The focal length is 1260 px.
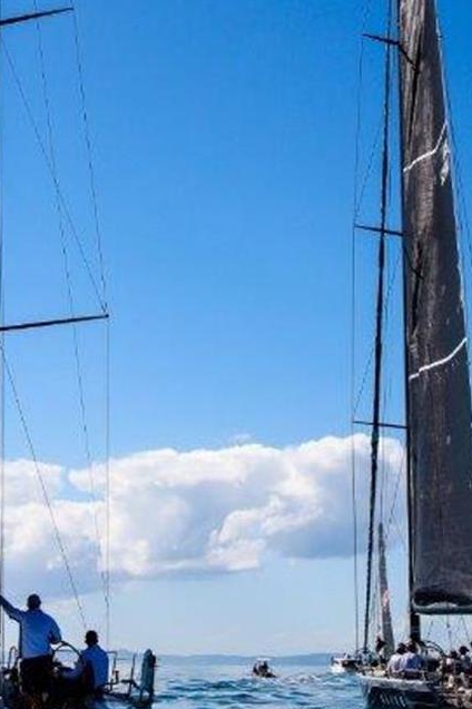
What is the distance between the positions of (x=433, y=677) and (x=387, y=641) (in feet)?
116

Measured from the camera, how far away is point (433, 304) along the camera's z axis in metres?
36.6

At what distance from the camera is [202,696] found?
5655 cm

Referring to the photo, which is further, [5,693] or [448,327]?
[448,327]

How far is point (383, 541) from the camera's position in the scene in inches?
2696

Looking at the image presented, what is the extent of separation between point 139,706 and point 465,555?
54.0 feet

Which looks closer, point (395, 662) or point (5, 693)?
point (5, 693)

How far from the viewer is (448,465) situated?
115ft

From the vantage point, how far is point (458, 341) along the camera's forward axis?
3586cm

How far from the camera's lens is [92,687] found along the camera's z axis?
68.0 ft

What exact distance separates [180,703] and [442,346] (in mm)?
21111

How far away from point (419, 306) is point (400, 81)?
7.61 meters

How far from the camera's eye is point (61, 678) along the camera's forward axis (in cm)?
2142

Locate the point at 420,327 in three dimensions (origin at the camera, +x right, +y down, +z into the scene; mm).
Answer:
(5342, -799, 36793)

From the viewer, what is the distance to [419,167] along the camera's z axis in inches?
1496

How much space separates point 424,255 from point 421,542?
328 inches

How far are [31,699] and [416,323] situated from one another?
19.2 m

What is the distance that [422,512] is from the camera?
35.2m

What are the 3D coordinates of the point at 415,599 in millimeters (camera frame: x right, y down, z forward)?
(4833, 6560, 34859)

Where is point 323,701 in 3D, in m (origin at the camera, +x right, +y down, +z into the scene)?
(3.40, 13.58, 51.01)
